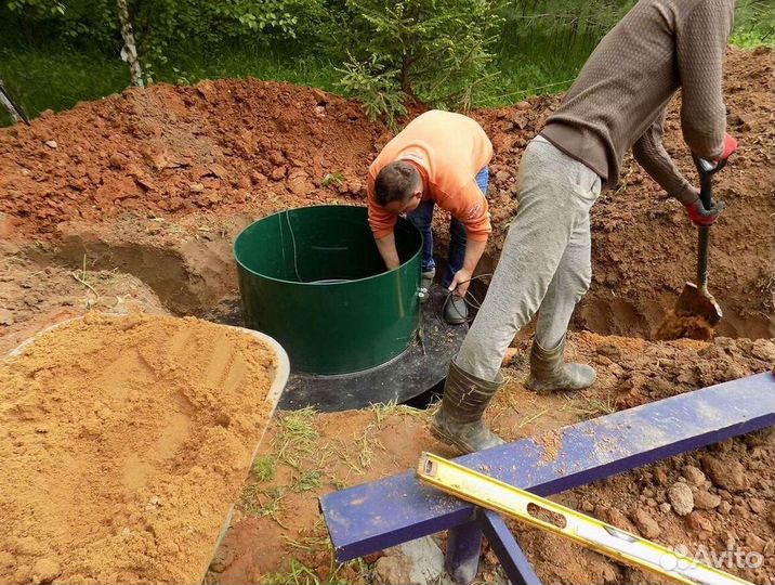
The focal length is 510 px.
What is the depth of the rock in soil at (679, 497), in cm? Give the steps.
Endpoints: (681, 482), (681, 516)
Real size ≈ 11.4 cm
Apparent size = 516 - 482 = 34 px
Distance from the camera = focal length × real size / apparent size = 510 × 11.4 / 34 = 171.0 cm
